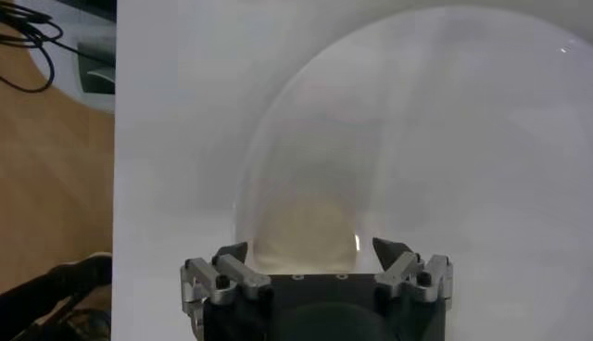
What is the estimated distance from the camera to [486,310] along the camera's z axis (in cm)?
24.6

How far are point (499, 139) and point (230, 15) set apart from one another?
0.228 metres

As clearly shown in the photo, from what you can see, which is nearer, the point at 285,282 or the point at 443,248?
the point at 285,282

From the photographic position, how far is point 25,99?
1.030 m

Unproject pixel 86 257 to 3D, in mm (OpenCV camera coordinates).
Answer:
(-755, 288, 1074)

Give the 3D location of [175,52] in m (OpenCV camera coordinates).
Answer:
(-0.100, -0.100, 0.245)

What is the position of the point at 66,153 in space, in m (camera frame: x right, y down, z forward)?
(-0.801, -0.078, 1.039)

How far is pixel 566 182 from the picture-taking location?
8.96 inches

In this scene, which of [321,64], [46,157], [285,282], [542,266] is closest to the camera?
[285,282]

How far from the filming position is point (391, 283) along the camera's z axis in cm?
14.9

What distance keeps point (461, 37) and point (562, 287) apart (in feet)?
0.687

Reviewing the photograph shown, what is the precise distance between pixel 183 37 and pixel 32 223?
1234 mm

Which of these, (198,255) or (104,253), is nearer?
(198,255)

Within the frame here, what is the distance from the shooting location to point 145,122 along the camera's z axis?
0.831ft

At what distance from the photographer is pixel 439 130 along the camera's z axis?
230mm

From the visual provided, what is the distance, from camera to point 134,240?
0.265 m

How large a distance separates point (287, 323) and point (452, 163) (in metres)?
0.178

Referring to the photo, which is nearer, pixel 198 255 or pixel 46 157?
pixel 198 255

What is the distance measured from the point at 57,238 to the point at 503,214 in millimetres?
1338

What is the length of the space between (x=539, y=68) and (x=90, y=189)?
1227 millimetres

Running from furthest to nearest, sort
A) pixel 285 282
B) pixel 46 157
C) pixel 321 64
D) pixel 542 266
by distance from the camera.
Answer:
pixel 46 157, pixel 542 266, pixel 321 64, pixel 285 282

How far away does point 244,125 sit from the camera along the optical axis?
24.7 cm

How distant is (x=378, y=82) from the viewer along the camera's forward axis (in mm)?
222
